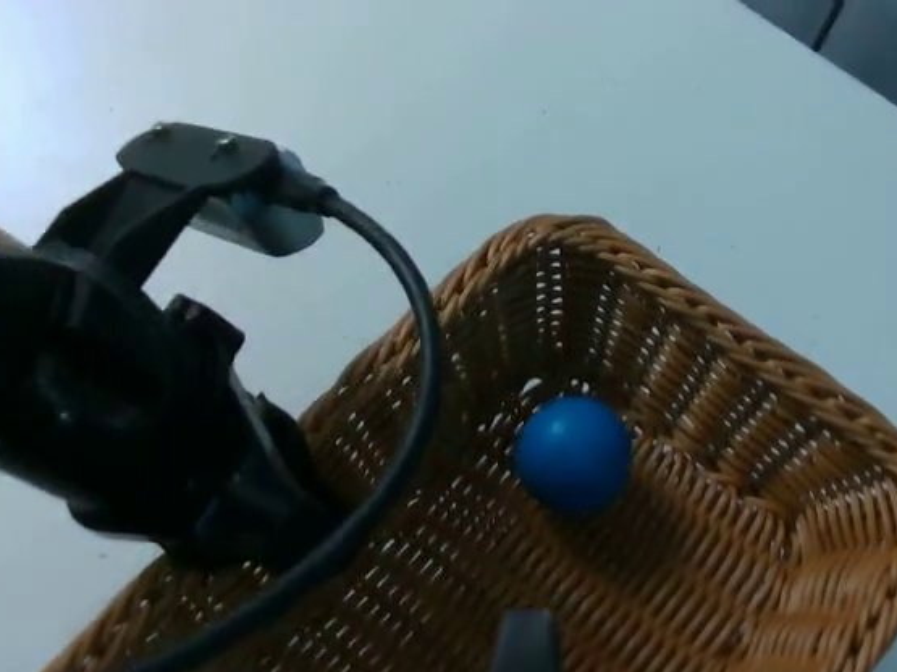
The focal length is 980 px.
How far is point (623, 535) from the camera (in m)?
0.444
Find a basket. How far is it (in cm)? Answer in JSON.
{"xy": [821, 406], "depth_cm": 37.3}
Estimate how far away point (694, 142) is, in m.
0.537
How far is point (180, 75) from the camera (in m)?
0.520
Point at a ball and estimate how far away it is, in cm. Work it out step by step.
Position in the image: (574, 454)
Endpoints: (536, 498), (613, 413)
Size in the image = √((613 - 536)² + (498 - 413)²) = 115 px
True size ≈ 4.9 cm
Depth = focal length × true size / size in the image = 980 × 4.9 / 115 = 41.8 cm
